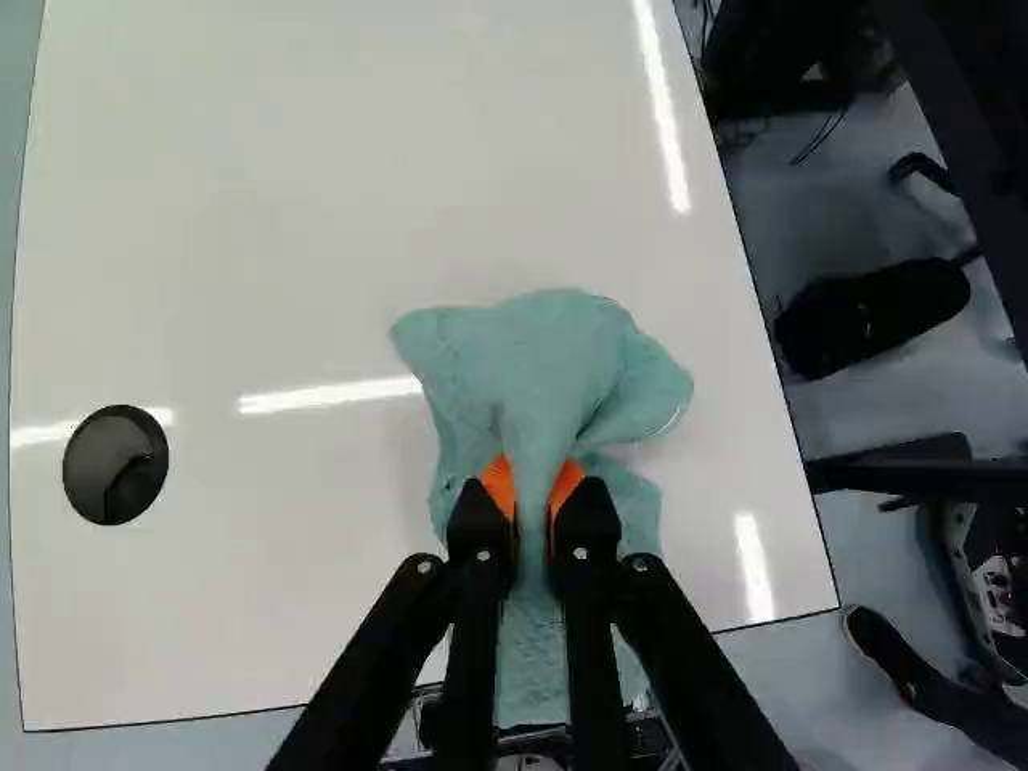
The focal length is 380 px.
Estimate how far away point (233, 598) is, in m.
0.269
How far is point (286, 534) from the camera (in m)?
0.274
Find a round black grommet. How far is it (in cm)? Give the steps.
Location: (116, 466)
Edge pixels: (115, 405), (115, 524)
Apparent span = 524 − 405 = 119 px
True span ≈ 9.0 cm
Distance = focal length × true span / apparent span = 380 × 9.0 / 119 = 28.7 cm
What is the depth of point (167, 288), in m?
0.300
